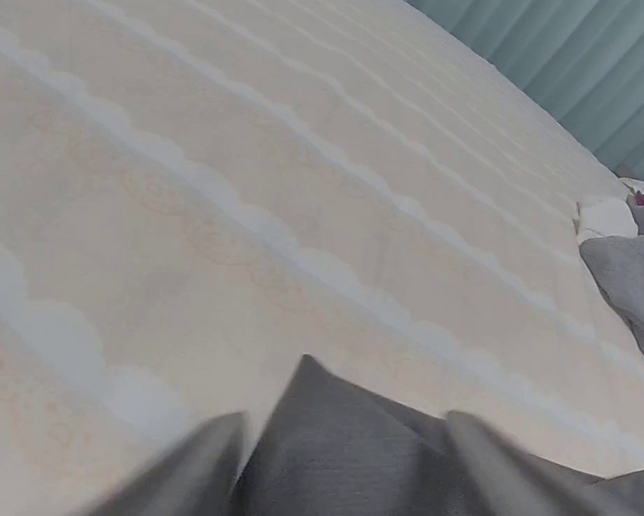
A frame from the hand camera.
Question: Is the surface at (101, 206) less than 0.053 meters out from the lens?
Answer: no

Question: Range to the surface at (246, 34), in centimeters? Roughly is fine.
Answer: It's roughly 24 centimeters from the lens.

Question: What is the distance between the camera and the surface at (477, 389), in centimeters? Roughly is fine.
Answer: Maybe 14 centimeters.

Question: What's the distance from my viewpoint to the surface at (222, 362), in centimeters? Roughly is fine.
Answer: Around 10 centimeters.

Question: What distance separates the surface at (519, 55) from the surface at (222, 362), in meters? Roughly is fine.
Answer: Best guess: 1.50 meters.

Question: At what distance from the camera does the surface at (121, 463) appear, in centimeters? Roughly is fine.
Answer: 8 centimeters from the camera.

